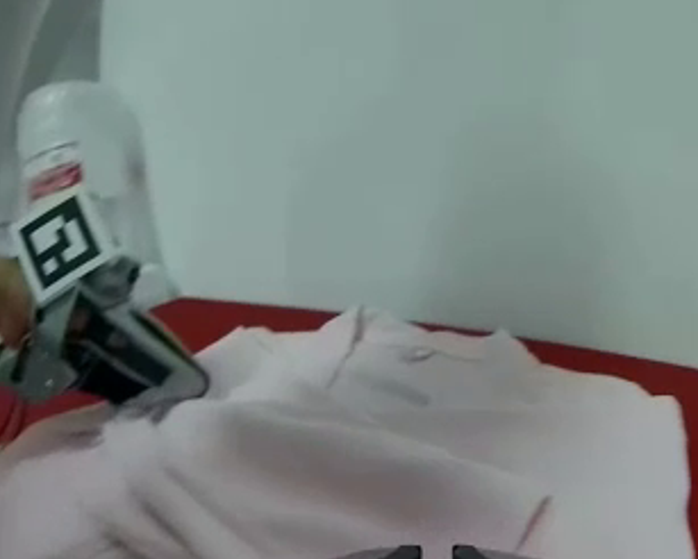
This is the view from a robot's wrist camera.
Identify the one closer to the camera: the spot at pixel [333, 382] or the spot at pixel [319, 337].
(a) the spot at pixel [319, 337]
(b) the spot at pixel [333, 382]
b
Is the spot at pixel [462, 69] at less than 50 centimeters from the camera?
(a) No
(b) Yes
b
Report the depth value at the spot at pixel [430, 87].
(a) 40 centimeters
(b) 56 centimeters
a
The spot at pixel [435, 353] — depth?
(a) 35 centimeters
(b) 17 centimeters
a
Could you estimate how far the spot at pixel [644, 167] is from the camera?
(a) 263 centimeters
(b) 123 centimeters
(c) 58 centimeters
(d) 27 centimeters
d
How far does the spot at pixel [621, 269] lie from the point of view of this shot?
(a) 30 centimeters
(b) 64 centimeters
a
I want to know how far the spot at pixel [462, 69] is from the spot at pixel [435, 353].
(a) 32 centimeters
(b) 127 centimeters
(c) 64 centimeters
a
